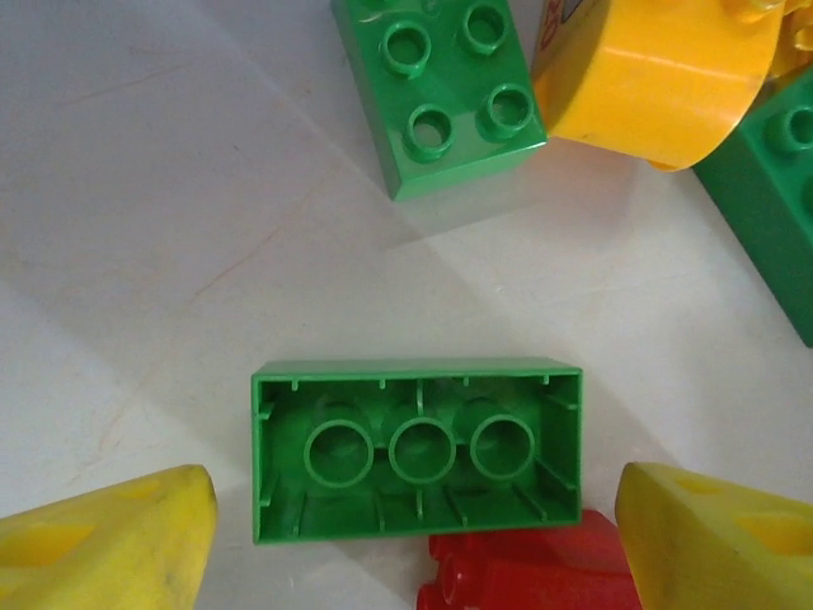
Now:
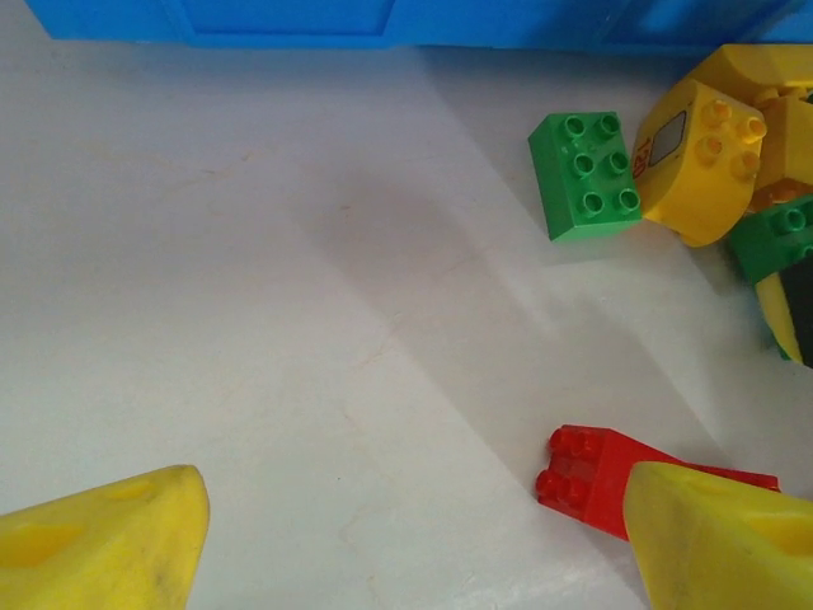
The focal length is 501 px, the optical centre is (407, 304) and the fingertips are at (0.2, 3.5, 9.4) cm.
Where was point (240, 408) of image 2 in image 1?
out of view
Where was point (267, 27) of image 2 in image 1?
out of view
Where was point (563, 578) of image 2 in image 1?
out of view
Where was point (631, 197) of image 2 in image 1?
[511, 104]
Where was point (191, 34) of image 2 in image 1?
out of view
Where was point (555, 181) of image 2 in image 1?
[366, 89]
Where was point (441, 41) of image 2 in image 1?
out of view
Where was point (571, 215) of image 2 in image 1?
[396, 160]
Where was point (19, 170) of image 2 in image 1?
out of view
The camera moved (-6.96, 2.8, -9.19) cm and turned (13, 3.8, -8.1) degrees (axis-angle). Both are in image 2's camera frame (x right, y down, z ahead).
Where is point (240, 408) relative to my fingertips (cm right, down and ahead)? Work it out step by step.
Match in image 1: out of view, so can't triangulate
Depth by eye ≈ 17.2 cm
Right of the camera = (x - centre x) × depth / focal length = (240 - 407) × 17.2 / 501 = -5.7 cm
Down from the camera = (y - centre y) × depth / focal length = (408 - 304) × 17.2 / 501 = 3.6 cm
Offset = (right, down, depth) - fingertips = (-5.7, 3.6, 17.2) - (0.2, 3.5, 9.4) = (-5.9, 0.1, 7.8) cm
Would the fingertips close on that exact spot? no
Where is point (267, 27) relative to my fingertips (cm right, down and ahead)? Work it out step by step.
Match in image 1: out of view, so can't triangulate
Depth by eye ≈ 16.9 cm
Right of the camera = (x - centre x) × depth / focal length = (267 - 407) × 16.9 / 501 = -4.7 cm
Down from the camera = (y - centre y) × depth / focal length = (27 - 304) × 16.9 / 501 = -9.3 cm
Offset = (right, down, depth) - fingertips = (-4.7, -9.3, 16.9) - (0.2, 3.5, 9.4) = (-4.9, -12.8, 7.5) cm
Would the fingertips close on that exact spot? no
